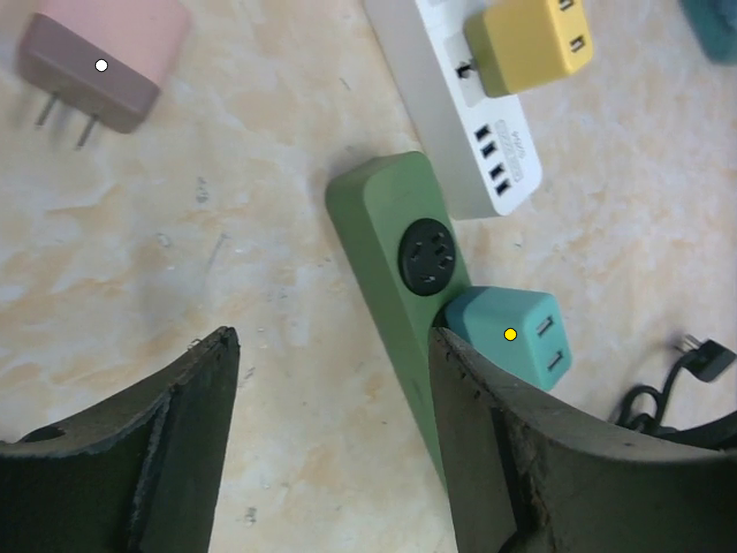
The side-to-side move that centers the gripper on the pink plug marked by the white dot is 7.3 centimeters to the left.
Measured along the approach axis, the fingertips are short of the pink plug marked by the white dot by 7.0 centimeters.
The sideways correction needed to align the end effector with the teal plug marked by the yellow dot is 7.5 centimeters to the right.
